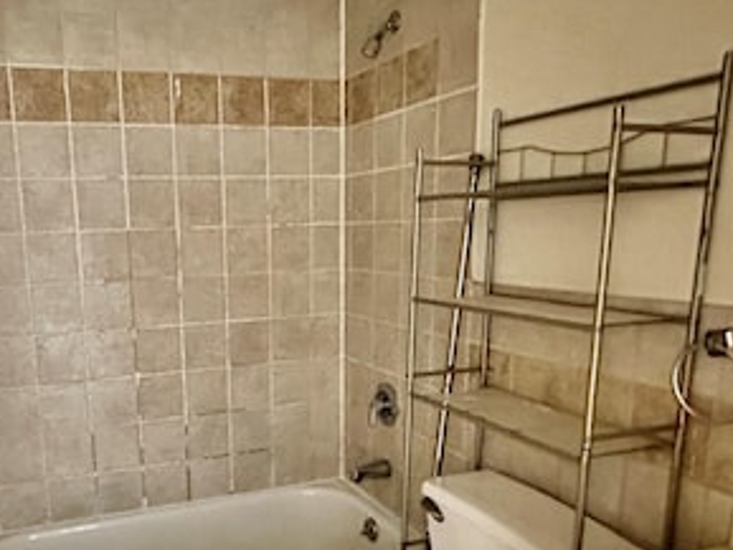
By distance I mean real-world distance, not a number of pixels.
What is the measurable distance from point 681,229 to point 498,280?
50cm

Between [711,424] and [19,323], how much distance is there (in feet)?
6.10

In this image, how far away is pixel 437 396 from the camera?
1833 millimetres

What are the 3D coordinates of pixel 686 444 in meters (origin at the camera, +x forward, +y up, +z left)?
(1.38, -0.32, -0.57)

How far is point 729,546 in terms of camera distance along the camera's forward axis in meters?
1.27

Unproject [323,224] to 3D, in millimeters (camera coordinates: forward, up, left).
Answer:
(2540, 172, 182)

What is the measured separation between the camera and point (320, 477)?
261 centimetres

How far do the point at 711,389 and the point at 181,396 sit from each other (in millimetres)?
1608

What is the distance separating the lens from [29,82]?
2024mm

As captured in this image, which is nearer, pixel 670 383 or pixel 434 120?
pixel 670 383

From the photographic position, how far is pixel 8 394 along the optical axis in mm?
2022

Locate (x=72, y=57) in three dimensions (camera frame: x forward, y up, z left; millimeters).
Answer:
(2090, 682, 936)

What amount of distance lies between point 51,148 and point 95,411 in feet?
2.89

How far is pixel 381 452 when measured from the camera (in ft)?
7.93

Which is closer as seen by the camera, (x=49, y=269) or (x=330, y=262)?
(x=49, y=269)

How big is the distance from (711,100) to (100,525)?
2039 millimetres

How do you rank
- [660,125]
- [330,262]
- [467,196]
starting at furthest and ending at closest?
[330,262]
[467,196]
[660,125]

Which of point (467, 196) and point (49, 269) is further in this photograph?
point (49, 269)

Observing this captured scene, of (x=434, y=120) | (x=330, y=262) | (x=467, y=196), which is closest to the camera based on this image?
(x=467, y=196)

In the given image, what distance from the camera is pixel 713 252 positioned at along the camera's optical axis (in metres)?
1.35

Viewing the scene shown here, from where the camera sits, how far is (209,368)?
237 centimetres

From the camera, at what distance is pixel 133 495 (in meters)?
2.26

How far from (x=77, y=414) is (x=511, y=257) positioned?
1.45 meters
